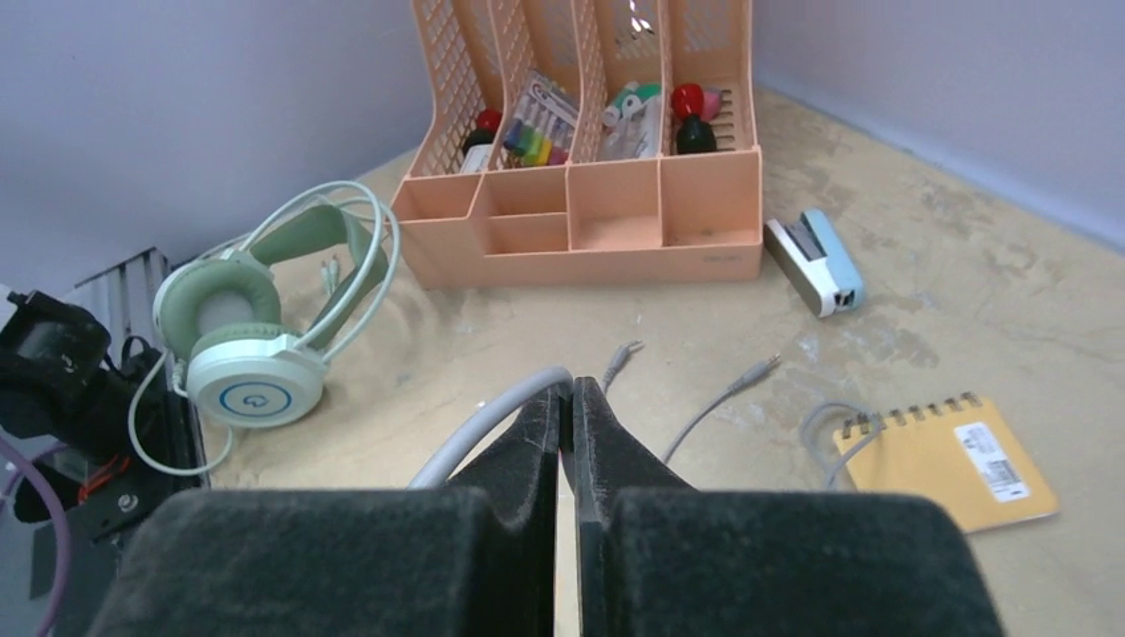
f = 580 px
Input: If you scatter-plot the objects' pixel coordinates on matplotlib's default y-up axes without inverting them, which of the yellow spiral notebook or the blue-and-white stapler is plotted higher?
[A] the blue-and-white stapler [B] the yellow spiral notebook
Output: [B] the yellow spiral notebook
Input: Which is nearer to bumping into the bottom border of the picture: the yellow spiral notebook or the blue-and-white stapler?
[A] the blue-and-white stapler [B] the yellow spiral notebook
Output: [B] the yellow spiral notebook
Input: Is there more horizontal room between the blue-and-white stapler and the left edge of the photo than between it and the right edge?
[A] yes [B] no
Output: [A] yes
Input: Where would you grab the blue-and-white stapler, its left or right side, to pull it in toward the middle of the image?
[A] right [B] left
Output: [B] left
